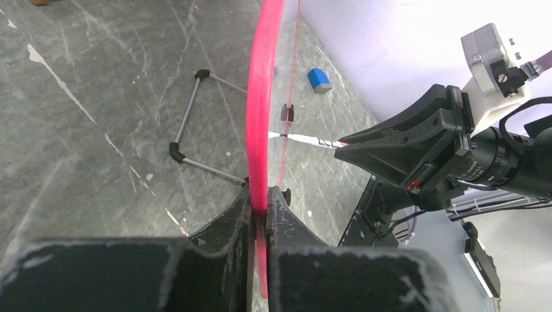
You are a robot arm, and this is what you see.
Seen from the wrist camera, the marker at (330, 145) is offset from the fingertips by 0.068 m right.
The gripper's remaining advance to be level with the marker at (330, 145) is 0.133 m.
